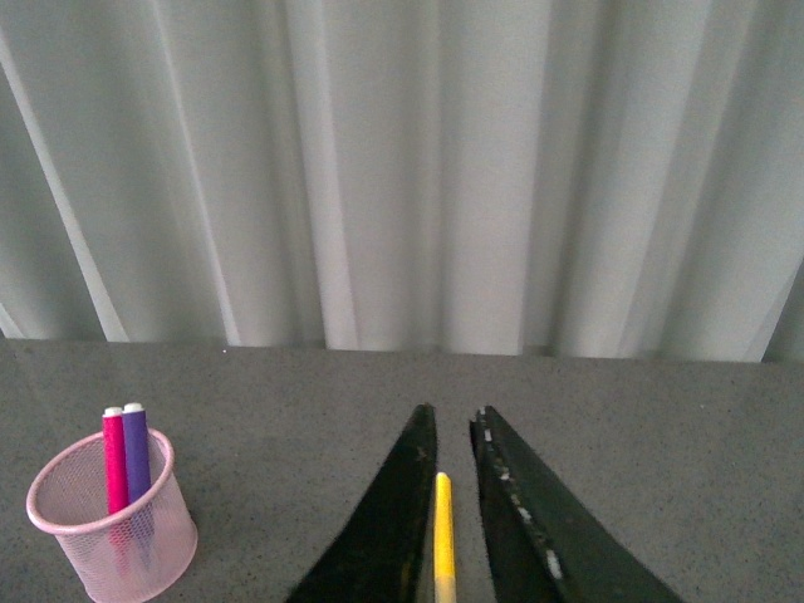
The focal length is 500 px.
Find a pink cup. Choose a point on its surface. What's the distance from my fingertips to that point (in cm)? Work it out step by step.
Where the fingertips would meet: at (441, 420), depth: about 10.0 cm
Pink cup: at (130, 553), depth: about 33.1 cm
Forward = object depth - fingertip depth = 33.1 - 10.0 = 23.1 cm
Right of the fingertips: about -19.0 cm
Down from the fingertips: about 14.2 cm
Total distance = sqrt(forward^2 + right^2 + down^2) = sqrt(23.1^2 + (-19.0)^2 + 14.2^2) = 33.1 cm
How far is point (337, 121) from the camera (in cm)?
48.1
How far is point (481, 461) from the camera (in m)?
0.088
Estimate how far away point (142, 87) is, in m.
0.528
